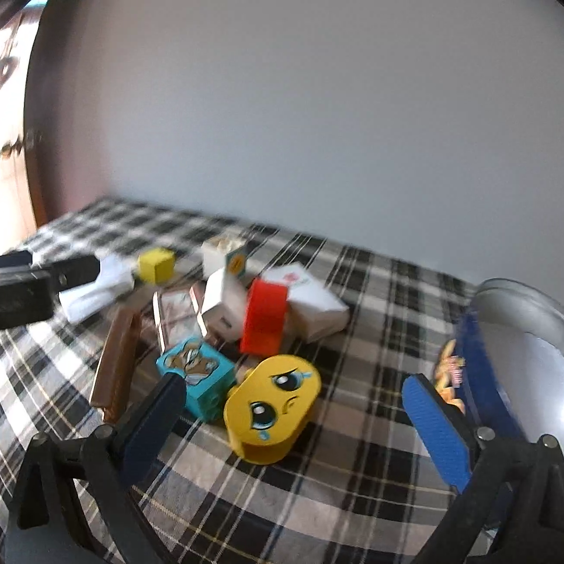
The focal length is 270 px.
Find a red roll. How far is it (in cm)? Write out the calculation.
Pixel: (264, 321)
Edge pixels: (245, 315), (284, 322)
Apparent span = sqrt((284 - 245)**2 + (322 - 315)**2) = 40 px
True span ~ 2.7 cm
Distance from the camera = focal length * true span / apparent span = 270 * 2.7 / 40 = 18.2 cm
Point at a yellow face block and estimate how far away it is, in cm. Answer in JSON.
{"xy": [273, 408], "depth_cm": 13.2}
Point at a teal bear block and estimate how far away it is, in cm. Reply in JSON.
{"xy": [197, 375], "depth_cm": 14.7}
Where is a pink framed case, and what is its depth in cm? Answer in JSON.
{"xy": [175, 319], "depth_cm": 21.2}
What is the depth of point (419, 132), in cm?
26.8
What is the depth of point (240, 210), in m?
0.42
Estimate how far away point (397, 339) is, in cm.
23.5
